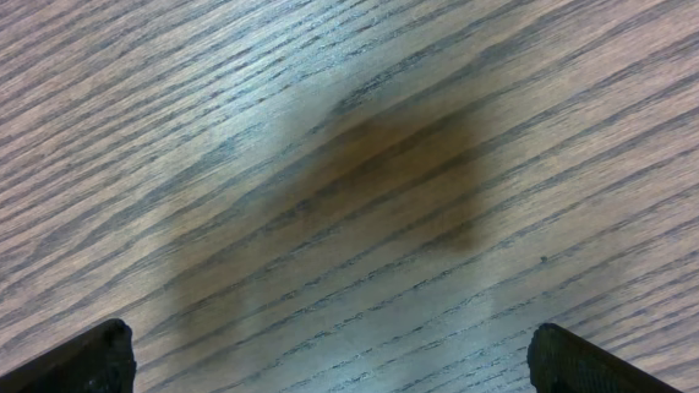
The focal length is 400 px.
What's the length of the vector from the surface at [389, 170] to the surface at [514, 55] in centimetres?
about 4.7 centimetres
How far off is the surface at [623, 108] from whoever took this picture in centimetres?
about 11.5 centimetres
Estimate the camera's range to the surface at [387, 350]. Give it in centimetres.
about 13.1 centimetres
Compute the depth of the surface at [389, 218] in camera coordinates. Give it in centimetres.
about 12.2 centimetres
Am I right that the surface at [514, 55] is closer to the camera than the surface at [313, 378], or not?
yes
Range to the surface at [389, 170] in centimetres?
about 11.9 centimetres
How much is the distance from the surface at [623, 108] to the surface at [389, 218] in centimetres?
about 7.4 centimetres
What's the distance from my viewpoint to the surface at [87, 56] in centimetres?
about 11.3 centimetres
